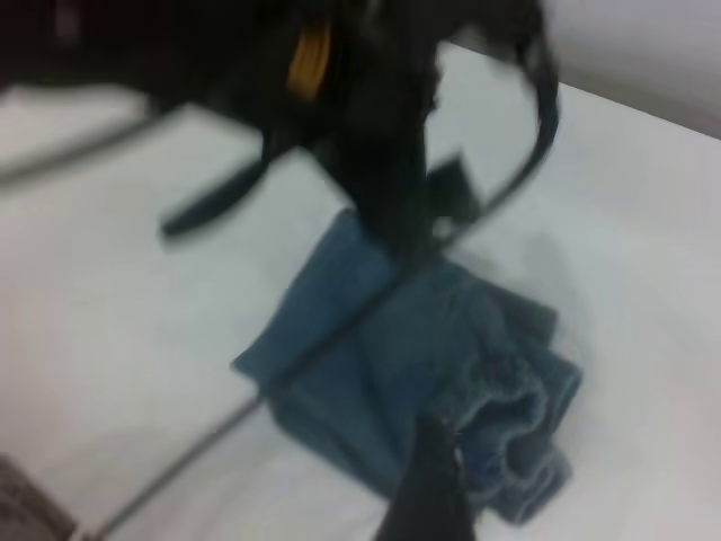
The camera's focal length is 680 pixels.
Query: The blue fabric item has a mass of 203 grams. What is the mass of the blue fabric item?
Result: 203 grams
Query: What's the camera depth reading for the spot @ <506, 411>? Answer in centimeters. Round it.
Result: 50
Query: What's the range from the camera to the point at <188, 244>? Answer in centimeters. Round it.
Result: 69
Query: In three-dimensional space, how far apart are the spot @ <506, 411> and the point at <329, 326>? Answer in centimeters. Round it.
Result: 17
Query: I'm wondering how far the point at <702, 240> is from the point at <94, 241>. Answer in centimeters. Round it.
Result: 58
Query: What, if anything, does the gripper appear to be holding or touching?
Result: Possibly the blue fabric; contact is unclear
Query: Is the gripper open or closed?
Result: The image is too blurry to determine whether the gripper is open or closed.
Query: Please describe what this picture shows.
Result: A blurry view shows a dark gripper above a crumpled or folded piece of blue fabric lying on a white surface.
